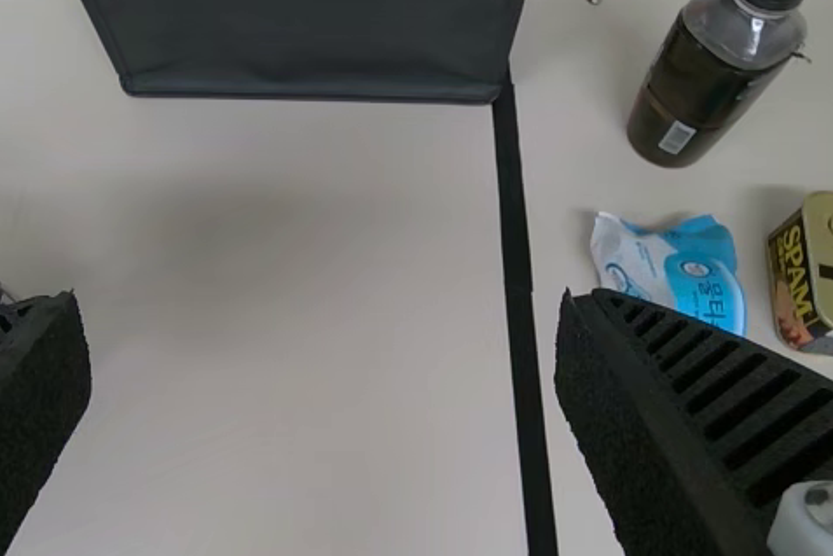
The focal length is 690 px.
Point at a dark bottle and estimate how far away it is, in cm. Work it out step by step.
Location: (737, 35)
Opposite edges: (679, 12), (765, 87)
Apparent size = sqrt((765 - 679)**2 + (87 - 12)**2) = 114 px
True size ~ 7.1 cm
Distance from the camera = focal length * true size / apparent size = 690 * 7.1 / 114 = 43.0 cm
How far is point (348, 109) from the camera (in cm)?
53.2
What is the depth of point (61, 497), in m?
0.41
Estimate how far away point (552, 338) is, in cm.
45.8
